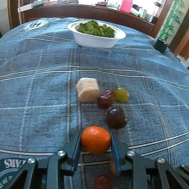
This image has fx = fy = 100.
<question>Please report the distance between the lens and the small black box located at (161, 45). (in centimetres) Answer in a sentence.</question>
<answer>From the lens, the small black box located at (161, 45) is about 31.7 centimetres away.</answer>
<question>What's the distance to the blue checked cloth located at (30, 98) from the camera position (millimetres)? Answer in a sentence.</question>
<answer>From where the picture was taken, the blue checked cloth located at (30, 98) is about 139 millimetres away.</answer>
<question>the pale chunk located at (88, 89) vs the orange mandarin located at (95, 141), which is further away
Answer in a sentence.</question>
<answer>Measured from the camera, the farther of the pale chunk located at (88, 89) and the orange mandarin located at (95, 141) is the pale chunk.</answer>
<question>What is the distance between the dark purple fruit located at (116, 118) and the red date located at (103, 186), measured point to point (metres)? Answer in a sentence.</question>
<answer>The distance separating the dark purple fruit located at (116, 118) and the red date located at (103, 186) is roughly 0.084 metres.</answer>
